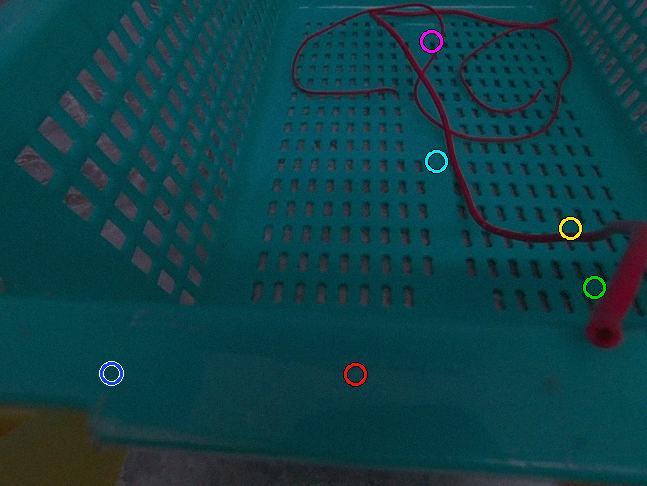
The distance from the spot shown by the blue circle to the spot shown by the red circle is 0.036 meters.
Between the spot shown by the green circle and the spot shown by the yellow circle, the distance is 0.031 meters.
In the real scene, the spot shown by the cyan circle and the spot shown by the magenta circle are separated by 0.121 meters, point to point.
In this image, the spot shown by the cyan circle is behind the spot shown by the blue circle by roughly 0.153 meters.
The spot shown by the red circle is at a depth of 0.056 meters.
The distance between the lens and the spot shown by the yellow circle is 0.182 meters.
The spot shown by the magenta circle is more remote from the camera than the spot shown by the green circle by 0.114 meters.
